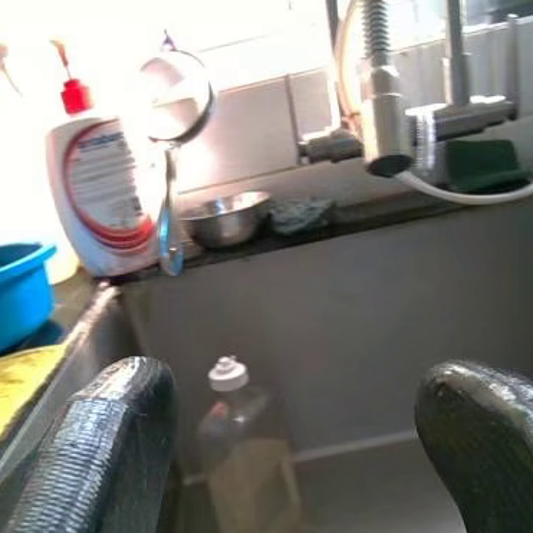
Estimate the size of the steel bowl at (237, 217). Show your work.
True span: about 7.3 cm
Endpoints: (190, 233), (269, 207)
Span in pixels = sqrt((269 - 190)^2 + (233 - 207)^2) = 83 px
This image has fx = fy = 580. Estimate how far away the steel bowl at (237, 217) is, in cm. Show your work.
Depth = focal length * true span / span in pixels = 580 * 7.3 / 83 = 51.0 cm
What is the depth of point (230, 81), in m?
0.522
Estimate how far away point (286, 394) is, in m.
0.561
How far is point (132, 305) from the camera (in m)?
0.514
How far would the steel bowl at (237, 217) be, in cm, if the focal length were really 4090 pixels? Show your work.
Depth = focal length * true span / span in pixels = 4090 * 7.3 / 83 = 359.7 cm
